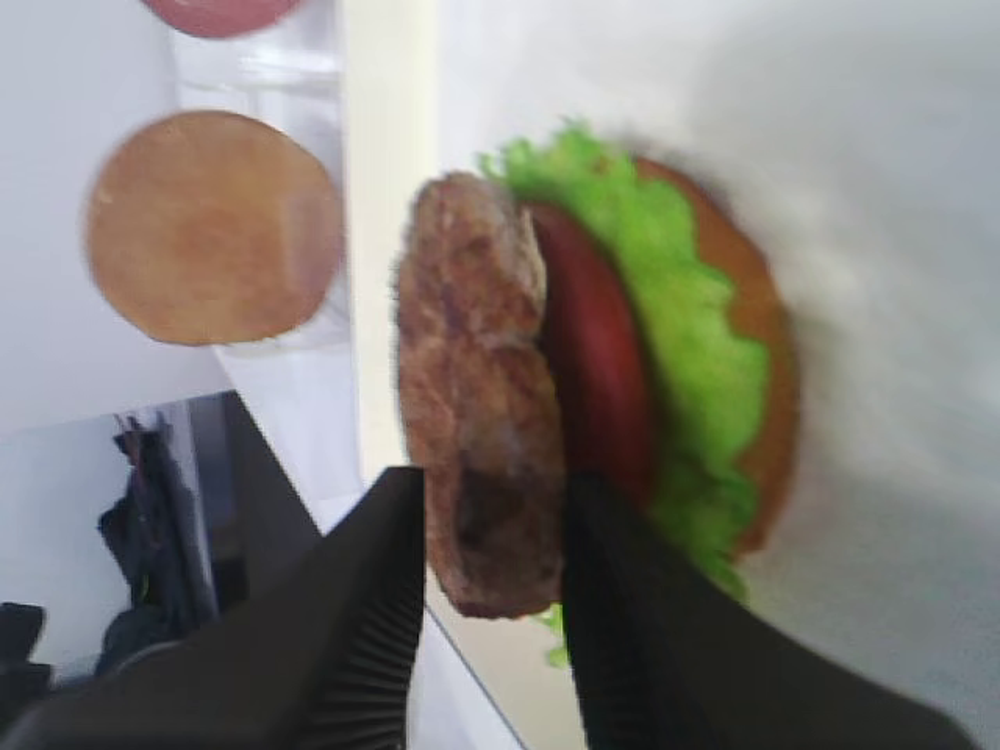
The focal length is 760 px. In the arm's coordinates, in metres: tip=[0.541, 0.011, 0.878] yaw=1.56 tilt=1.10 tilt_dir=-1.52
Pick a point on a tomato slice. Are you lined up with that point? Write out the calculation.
Tomato slice: pixel (602, 375)
Going straight down, the gripper lands at: (501, 507)
Offset right in the picture ≈ -0.004 m
Offset up in the picture ≈ 0.017 m
Picture right, in the arm's axes = (cos(yaw), sin(yaw)) = (cos(1.56), sin(1.56)) = (0.011, 1.000)
Picture up, in the arm's axes = (-sin(yaw), cos(yaw)) = (-1.000, 0.011)
Move = offset right × picture right + offset up × picture up = -0.004 × (0.011, 1.000) + 0.017 × (-1.000, 0.011) = (-0.017, -0.004) m
New position = tip + move = (0.541, 0.011) + (-0.017, -0.004) = (0.524, 0.007) m
Distance to move = √((-0.017)² + (-0.004)²) = 0.017 m
Lined up (within 0.02 m)? 0.017 < 0.02, so yes
